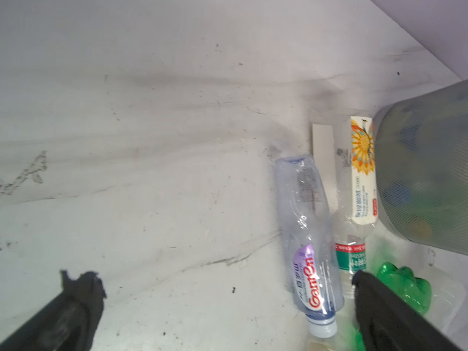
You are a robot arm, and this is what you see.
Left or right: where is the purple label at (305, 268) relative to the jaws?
right
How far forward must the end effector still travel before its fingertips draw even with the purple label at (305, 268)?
119 mm
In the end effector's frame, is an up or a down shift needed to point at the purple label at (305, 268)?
down
